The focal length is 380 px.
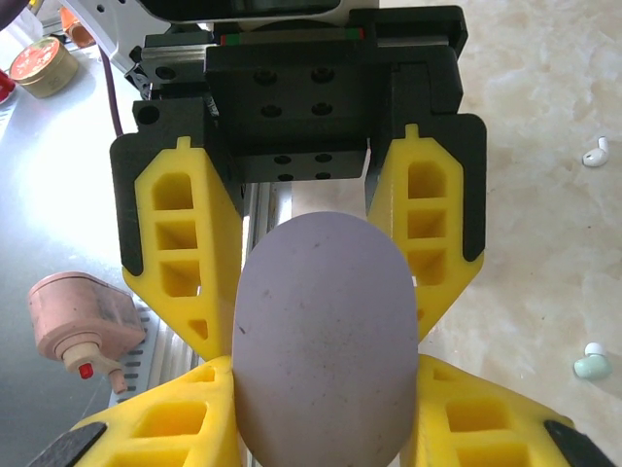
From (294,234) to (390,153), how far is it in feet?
0.13

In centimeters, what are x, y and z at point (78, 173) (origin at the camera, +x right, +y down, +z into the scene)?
(-32.1, -8.8, 52.3)

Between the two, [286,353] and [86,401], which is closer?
[286,353]

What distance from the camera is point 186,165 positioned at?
101 mm

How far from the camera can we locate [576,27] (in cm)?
40.1

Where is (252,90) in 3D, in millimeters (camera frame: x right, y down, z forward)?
(-17, -43, 111)

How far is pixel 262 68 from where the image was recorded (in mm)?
103

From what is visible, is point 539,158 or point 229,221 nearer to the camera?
point 229,221

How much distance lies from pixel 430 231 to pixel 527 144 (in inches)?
12.25

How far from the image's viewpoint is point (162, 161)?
0.10m

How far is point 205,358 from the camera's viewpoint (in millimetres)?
103

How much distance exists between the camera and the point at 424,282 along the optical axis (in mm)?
111

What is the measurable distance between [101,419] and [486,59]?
476mm

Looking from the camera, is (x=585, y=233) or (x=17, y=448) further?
(x=17, y=448)

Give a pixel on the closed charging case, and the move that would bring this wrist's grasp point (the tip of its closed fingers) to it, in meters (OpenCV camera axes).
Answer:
(321, 301), offset (0.001, -0.022, -0.013)

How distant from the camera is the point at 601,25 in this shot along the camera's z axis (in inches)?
15.52

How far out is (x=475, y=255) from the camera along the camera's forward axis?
103 mm

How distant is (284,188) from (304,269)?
0.34 metres
